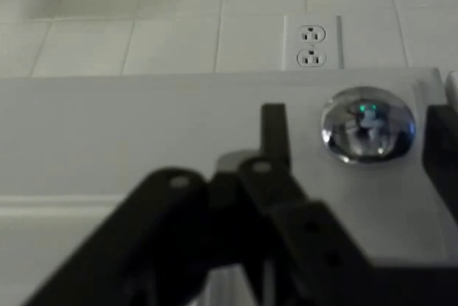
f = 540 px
Would a gripper nudging the round shiny metal knob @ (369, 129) straight to the image's closest side edge push it left or right?
right

Which half of the photo should I crop off to keep the round shiny metal knob, left or right?
left

